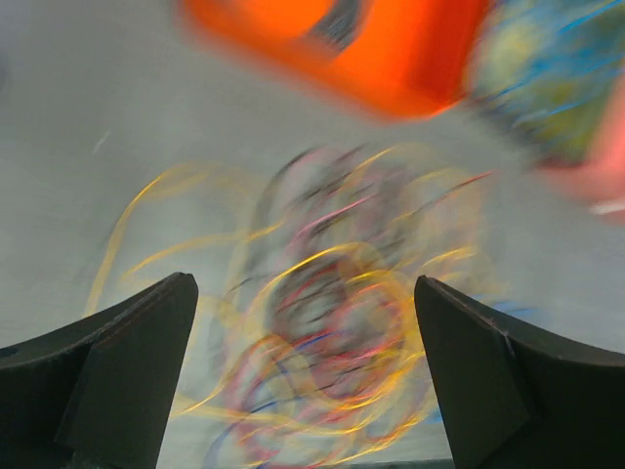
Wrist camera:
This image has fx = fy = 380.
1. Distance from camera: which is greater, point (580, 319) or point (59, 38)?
point (580, 319)
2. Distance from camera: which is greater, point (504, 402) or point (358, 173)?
point (358, 173)
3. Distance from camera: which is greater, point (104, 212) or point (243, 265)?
point (243, 265)
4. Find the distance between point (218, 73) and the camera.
26.4 cm
